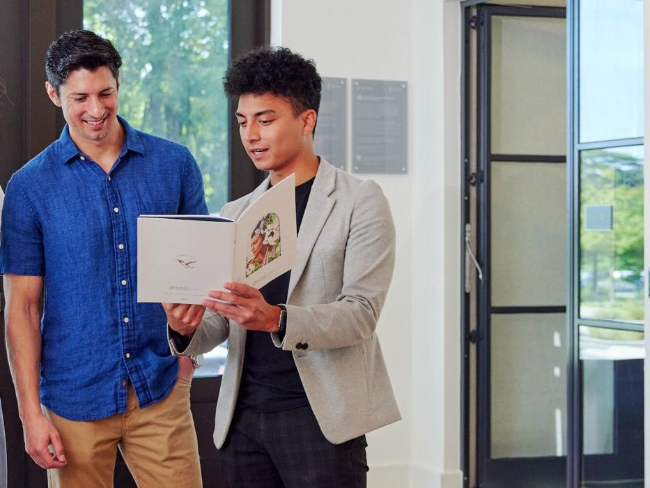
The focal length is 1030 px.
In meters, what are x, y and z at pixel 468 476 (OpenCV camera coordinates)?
(0.60, 0.97, 4.31)

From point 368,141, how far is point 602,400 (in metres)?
1.49

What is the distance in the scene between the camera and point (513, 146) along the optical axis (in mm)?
4329

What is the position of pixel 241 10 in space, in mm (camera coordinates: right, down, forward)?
(-353, -988, 4371)

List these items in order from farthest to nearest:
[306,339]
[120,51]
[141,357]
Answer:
[120,51]
[141,357]
[306,339]

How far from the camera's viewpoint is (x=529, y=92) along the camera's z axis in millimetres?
4349

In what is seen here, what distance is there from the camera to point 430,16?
14.2 ft

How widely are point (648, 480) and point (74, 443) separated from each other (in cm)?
175

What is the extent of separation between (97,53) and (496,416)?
9.06 feet

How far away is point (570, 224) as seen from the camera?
11.8 ft

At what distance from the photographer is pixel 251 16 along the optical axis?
438cm

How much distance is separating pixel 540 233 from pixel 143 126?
68.2 inches

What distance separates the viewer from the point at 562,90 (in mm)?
4419

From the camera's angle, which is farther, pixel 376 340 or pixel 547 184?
pixel 547 184

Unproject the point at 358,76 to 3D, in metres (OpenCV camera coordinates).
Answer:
(0.14, -0.70, 4.32)

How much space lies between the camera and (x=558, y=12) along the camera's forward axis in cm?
438

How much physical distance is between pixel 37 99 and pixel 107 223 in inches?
79.6

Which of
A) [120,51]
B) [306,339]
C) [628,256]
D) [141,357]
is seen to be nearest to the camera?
[306,339]

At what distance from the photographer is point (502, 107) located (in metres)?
4.30

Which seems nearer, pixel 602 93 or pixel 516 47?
pixel 602 93

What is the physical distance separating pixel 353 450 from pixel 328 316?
294mm

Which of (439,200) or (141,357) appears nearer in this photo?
(141,357)

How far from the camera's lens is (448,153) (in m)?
4.24
